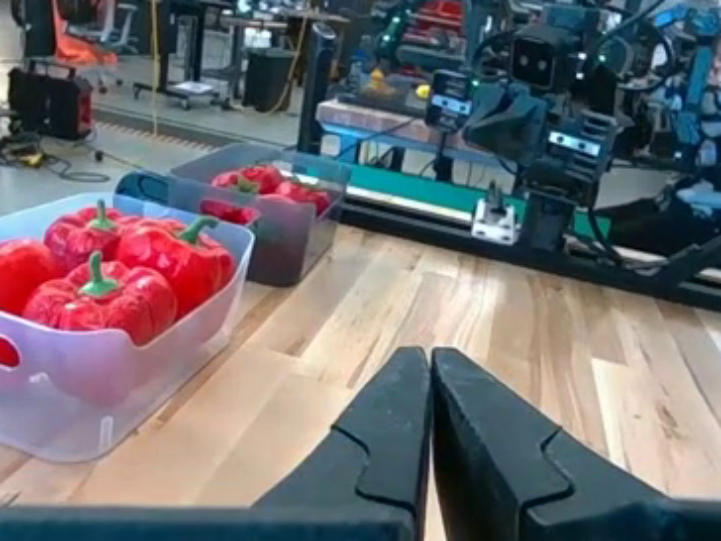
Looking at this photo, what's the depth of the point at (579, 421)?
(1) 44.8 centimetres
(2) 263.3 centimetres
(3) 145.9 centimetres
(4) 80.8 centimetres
1
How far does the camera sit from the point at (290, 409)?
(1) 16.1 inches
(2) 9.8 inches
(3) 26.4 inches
1
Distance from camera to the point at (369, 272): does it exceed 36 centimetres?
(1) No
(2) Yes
2
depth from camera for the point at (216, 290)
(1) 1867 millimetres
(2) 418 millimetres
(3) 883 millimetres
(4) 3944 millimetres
2
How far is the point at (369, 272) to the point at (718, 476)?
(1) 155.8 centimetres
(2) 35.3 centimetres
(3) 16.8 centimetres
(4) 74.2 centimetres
2
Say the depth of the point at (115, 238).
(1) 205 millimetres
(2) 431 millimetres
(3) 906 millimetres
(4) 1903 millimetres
2
